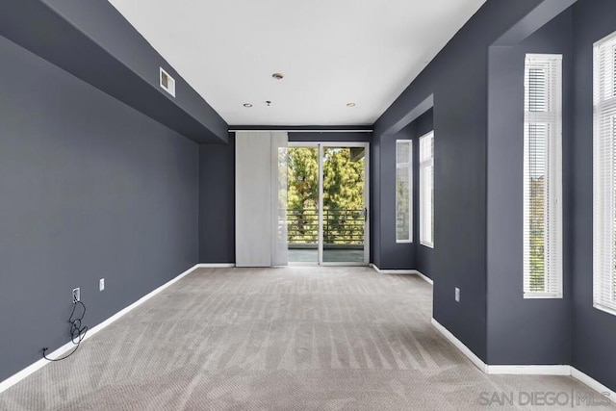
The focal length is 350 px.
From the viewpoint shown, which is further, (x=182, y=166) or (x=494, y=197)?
(x=182, y=166)

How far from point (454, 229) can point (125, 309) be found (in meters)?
3.44

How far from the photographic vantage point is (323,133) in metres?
6.46

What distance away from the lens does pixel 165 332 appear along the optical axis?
10.6 ft

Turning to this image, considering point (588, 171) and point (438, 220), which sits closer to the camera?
point (588, 171)

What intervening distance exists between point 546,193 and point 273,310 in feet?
9.19

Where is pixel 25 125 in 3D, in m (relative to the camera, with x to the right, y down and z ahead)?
(-1.97, -0.56, 2.44)

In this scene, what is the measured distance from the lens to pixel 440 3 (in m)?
2.43

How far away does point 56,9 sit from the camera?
75.5 inches

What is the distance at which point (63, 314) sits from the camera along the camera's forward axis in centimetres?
282

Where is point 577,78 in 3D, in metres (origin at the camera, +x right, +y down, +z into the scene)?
(1.84, -0.87, 2.38)

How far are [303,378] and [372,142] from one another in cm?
481

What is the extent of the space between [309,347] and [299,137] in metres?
4.35

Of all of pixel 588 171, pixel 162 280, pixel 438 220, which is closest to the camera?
pixel 588 171

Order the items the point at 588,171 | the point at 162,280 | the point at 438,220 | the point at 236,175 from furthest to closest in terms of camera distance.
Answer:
1. the point at 236,175
2. the point at 162,280
3. the point at 438,220
4. the point at 588,171

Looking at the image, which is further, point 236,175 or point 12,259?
point 236,175

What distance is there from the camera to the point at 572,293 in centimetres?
244

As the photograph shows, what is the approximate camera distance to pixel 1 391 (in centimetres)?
221

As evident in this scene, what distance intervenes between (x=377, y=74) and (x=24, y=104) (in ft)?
10.3

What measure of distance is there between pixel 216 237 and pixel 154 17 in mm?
4385

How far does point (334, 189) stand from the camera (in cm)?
660

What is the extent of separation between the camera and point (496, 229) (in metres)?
2.43

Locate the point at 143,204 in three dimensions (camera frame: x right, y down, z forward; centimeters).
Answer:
(-201, -1, 429)
